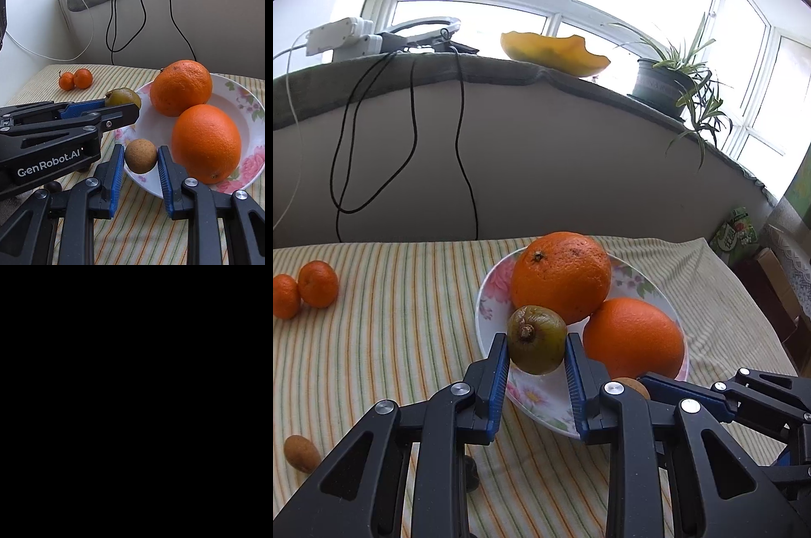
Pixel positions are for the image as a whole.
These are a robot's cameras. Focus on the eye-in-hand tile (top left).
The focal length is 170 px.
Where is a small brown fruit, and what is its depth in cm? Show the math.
Position in the image: (140, 156)
Endpoints: (140, 138), (140, 174)
Span in pixels = 174 - 138 = 36 px
Actual span ≈ 2.6 cm
Distance from the camera = focal length × actual span / span in pixels = 170 × 2.6 / 36 = 12.3 cm
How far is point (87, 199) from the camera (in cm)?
6.7
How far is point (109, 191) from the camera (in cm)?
7.4
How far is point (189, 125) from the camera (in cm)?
13.4
